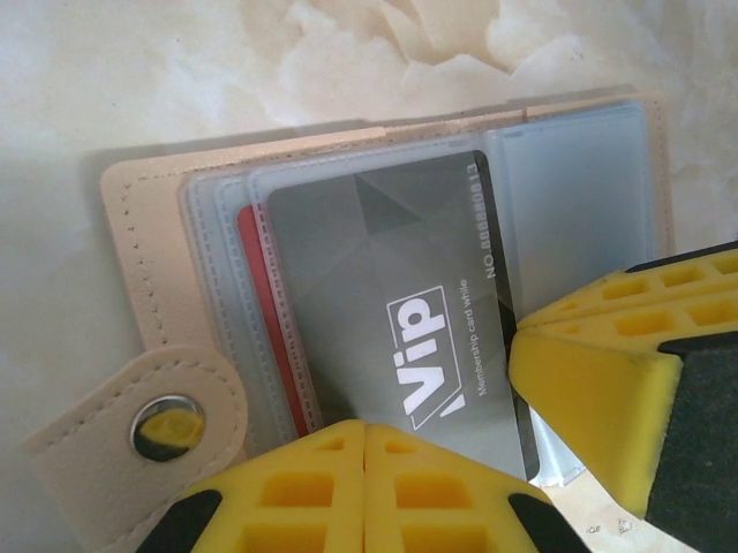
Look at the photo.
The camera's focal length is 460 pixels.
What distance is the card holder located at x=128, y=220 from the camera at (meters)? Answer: 0.082 meters
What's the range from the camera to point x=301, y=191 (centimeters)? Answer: 8.8 centimeters
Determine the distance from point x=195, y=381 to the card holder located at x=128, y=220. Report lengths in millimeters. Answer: 32 millimeters
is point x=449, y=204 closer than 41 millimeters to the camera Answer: No
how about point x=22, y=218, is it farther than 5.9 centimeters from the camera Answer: Yes
